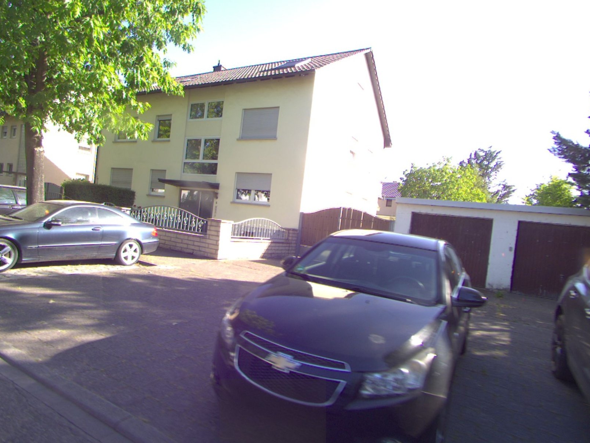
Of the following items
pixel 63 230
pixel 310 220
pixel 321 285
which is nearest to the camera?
pixel 321 285

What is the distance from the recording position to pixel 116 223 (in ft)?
28.4

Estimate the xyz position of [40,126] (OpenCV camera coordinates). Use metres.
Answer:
(-6.75, -2.43, 9.41)

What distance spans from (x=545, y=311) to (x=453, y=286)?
23.7 feet

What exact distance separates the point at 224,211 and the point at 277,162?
11.3 feet

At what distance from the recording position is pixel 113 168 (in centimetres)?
2096

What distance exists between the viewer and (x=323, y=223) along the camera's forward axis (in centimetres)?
1445

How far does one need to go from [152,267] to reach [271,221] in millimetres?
5604

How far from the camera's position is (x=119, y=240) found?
844 cm

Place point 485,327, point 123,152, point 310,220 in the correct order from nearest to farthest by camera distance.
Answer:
point 485,327 → point 310,220 → point 123,152

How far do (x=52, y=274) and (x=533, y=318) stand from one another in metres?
9.80

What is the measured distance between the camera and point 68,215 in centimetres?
750

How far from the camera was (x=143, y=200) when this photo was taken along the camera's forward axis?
63.7 ft

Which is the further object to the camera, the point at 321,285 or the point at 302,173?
the point at 302,173

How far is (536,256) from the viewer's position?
11.3 metres

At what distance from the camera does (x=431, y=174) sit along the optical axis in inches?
1661

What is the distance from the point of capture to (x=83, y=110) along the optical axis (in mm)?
9804

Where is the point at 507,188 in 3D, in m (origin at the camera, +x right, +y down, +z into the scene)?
(36.68, -5.50, 65.13)

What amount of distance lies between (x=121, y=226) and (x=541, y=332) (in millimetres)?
8888

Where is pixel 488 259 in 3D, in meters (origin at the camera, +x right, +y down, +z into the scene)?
(6.14, 1.18, 11.88)

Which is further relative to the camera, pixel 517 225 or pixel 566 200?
pixel 566 200

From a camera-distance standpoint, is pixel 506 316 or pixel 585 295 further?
pixel 506 316

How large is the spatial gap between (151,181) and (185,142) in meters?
3.02
